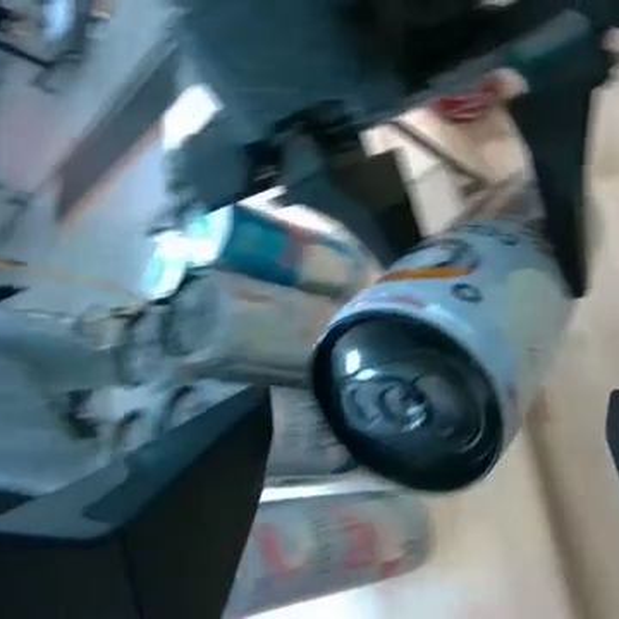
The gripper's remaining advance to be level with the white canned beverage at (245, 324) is 8 inches.
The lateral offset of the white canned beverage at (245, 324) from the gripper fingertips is 4 inches to the left.
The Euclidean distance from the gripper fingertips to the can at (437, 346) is 1 inch.
